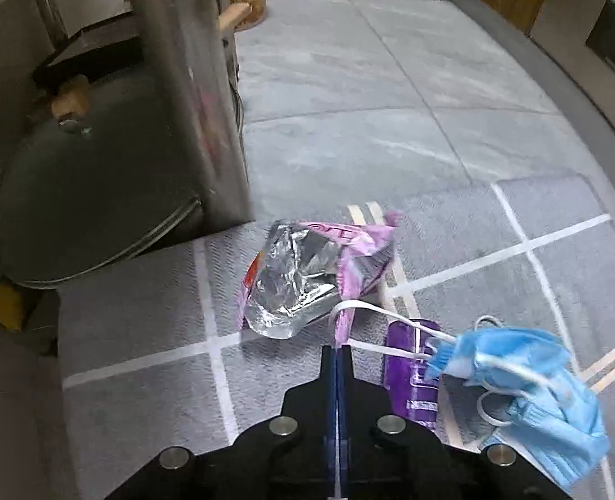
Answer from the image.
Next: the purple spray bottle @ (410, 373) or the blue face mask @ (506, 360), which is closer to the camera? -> The blue face mask is closest.
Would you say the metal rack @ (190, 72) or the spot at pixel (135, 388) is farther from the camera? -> The spot at pixel (135, 388).
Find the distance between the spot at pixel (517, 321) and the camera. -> I'd say 21.4cm.
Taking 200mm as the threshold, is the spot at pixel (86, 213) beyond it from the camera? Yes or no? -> yes
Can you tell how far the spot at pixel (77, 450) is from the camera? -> Roughly 16.9cm from the viewpoint.
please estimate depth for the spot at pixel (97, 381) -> I'd say 19.3cm.
